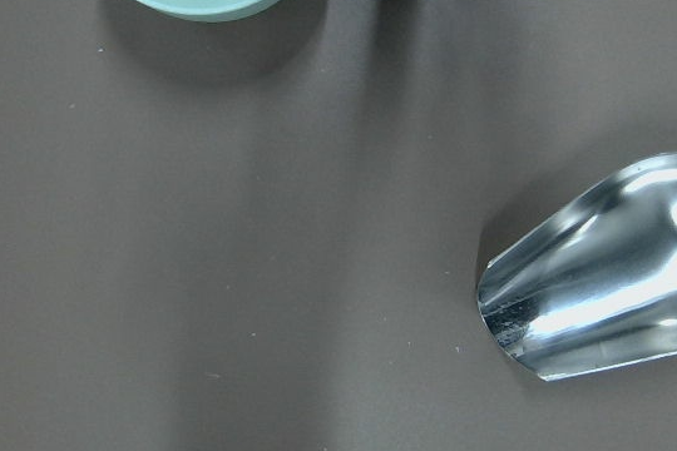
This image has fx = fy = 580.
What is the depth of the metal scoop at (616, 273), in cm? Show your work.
Actual size ≈ 9.6 cm
Opposite edges: (597, 183), (635, 363)
Size in pixels = √((635 - 597)² + (363 - 183)²) = 184 px
Distance = focal length · actual size / size in pixels = 580 · 9.6 / 184 = 30.3 cm
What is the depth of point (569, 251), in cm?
30.7
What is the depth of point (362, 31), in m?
0.337
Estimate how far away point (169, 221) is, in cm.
33.2
